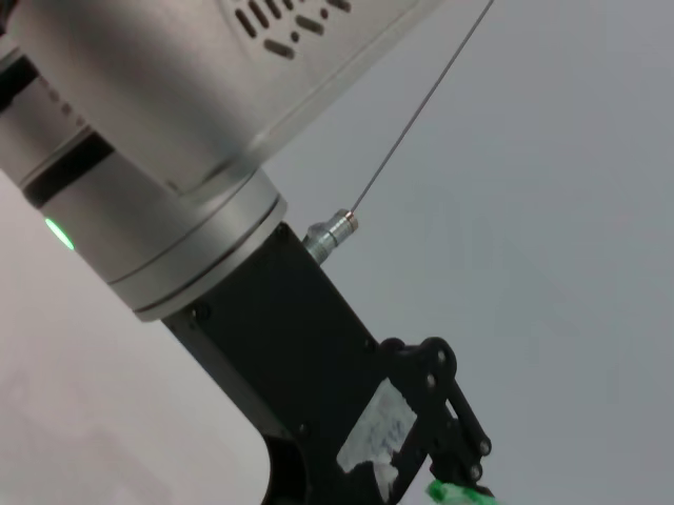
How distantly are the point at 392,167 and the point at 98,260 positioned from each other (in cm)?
43.3

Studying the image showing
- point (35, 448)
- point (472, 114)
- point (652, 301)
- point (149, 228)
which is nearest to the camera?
point (149, 228)

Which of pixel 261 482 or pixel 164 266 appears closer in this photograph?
pixel 164 266

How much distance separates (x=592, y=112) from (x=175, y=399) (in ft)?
1.15

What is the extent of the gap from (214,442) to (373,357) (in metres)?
0.28

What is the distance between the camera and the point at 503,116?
0.50 metres

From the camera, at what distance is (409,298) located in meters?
0.53

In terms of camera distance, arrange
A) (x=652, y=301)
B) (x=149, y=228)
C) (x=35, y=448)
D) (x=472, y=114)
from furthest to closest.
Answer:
(x=472, y=114) → (x=652, y=301) → (x=35, y=448) → (x=149, y=228)

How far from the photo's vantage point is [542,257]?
1.520 feet

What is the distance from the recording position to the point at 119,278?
14.6 centimetres

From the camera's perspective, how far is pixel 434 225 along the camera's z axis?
525mm

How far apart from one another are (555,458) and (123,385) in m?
0.29

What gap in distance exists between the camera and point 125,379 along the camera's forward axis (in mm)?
419

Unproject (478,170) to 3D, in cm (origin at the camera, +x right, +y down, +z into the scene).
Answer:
(10.7, -6.6, 50.5)

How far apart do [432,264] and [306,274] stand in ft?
1.21

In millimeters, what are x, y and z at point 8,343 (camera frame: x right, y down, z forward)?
(-199, 53, 383)

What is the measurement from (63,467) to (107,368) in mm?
89

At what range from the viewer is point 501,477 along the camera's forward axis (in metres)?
0.46

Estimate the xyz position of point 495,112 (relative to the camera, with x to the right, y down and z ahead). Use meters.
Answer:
(0.119, -0.111, 0.502)

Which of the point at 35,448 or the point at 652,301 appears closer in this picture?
the point at 35,448

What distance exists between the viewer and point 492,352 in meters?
0.48

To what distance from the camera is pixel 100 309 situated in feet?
1.52

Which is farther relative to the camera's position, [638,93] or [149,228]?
[638,93]
